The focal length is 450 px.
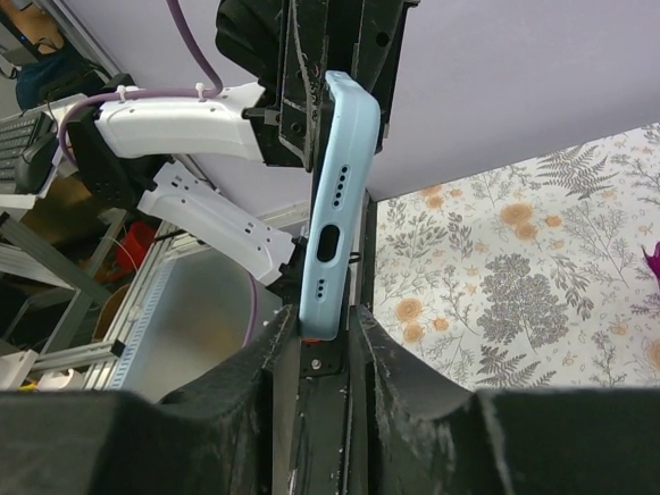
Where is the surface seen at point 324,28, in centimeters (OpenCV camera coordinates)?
(-0.3, -11.5, 23.7)

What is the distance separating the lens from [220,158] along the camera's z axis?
87.9cm

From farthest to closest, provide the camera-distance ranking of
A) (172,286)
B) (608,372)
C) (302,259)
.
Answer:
(172,286) > (302,259) > (608,372)

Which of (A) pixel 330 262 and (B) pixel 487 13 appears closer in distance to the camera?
(A) pixel 330 262

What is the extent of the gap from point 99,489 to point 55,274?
8.676 feet

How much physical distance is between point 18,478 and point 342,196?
0.300ft

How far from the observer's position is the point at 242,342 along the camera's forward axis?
2.450 ft

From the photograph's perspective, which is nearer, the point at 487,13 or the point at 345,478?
the point at 345,478

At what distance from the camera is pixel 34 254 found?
2.18 m

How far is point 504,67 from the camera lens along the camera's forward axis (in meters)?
0.69

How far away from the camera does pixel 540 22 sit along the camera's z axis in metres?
0.64

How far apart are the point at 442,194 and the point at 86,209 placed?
2919 mm

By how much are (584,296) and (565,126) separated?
0.35 metres

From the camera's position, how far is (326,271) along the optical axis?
0.402 ft

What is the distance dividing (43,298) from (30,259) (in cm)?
34.0

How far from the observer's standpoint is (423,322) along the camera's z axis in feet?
2.01

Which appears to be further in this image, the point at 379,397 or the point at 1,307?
the point at 1,307

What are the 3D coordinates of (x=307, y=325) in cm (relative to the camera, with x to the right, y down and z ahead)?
(-0.7, 2.3, 13.3)

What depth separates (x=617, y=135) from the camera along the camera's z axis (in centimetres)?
68.7

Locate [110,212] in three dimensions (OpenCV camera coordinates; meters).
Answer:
(-1.476, -0.233, 2.976)

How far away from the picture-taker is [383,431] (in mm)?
68

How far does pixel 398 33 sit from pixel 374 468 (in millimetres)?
243

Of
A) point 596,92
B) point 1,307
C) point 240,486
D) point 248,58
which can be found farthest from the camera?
point 1,307
